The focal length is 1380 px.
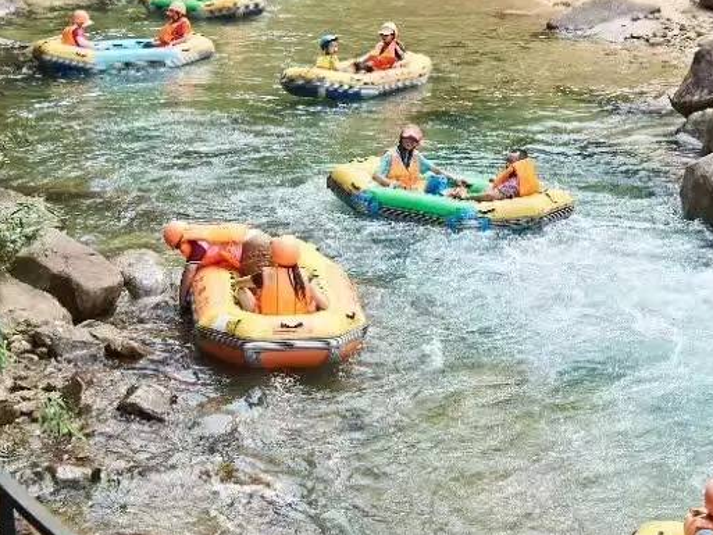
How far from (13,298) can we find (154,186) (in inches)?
169

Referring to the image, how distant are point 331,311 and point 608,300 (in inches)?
102

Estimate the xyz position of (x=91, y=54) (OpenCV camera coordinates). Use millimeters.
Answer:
(-3702, -3000, 19833)

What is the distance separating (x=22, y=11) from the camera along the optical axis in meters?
24.7

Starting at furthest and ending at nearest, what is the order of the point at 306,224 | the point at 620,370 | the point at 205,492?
the point at 306,224, the point at 620,370, the point at 205,492

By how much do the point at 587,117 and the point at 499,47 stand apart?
5.13 m

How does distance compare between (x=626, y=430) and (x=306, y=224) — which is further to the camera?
(x=306, y=224)

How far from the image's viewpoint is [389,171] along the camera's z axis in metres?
13.7

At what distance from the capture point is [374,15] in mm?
25616

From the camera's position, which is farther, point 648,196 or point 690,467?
point 648,196

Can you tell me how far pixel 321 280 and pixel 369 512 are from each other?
292 cm

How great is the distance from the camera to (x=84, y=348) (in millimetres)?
10344

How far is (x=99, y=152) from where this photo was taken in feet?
52.8

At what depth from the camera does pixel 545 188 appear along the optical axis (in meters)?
13.7

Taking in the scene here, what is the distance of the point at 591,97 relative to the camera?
18.9 m

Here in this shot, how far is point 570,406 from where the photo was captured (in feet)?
31.2

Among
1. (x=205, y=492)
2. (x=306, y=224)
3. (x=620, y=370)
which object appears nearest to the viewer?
(x=205, y=492)

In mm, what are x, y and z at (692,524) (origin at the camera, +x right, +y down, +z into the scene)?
(1775, 1359, 7208)

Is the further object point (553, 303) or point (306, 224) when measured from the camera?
point (306, 224)

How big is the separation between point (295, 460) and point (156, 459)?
85 cm

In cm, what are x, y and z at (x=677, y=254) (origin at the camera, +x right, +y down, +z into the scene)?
(294, -11, 1243)

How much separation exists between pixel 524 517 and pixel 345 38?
16135 millimetres

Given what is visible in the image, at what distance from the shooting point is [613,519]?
8.09 meters
